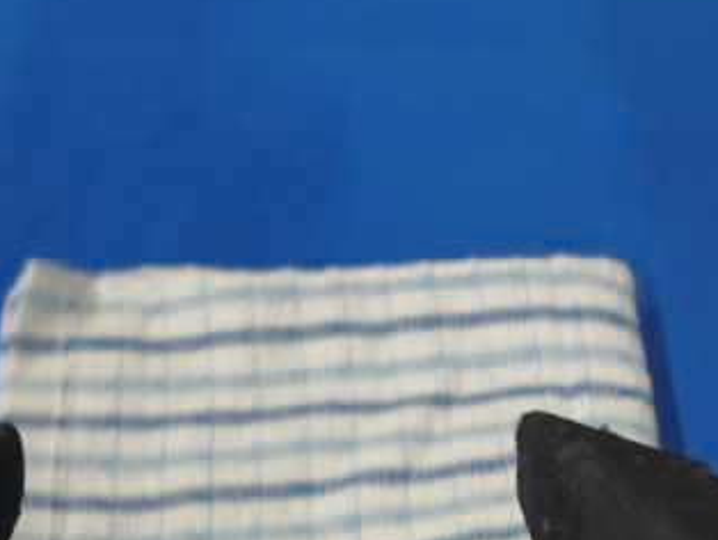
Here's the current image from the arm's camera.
I'd like the distance from the camera to the surface at (177,138).
50.2 centimetres.

Roughly how far is the surface at (533,19) from the surface at (163,371) in the actual scene?
21.7 centimetres.

Is the surface at (140,227) more than 100 centimetres from where the picture was taken? (yes/no)
No.

distance camera the surface at (177,362)
41.4 centimetres.

I need to know: is the surface at (163,371) nearer the camera than the surface at (533,19) is? (yes/no)
Yes.

Camera-to-surface at (522,369) range?
41.0 centimetres.

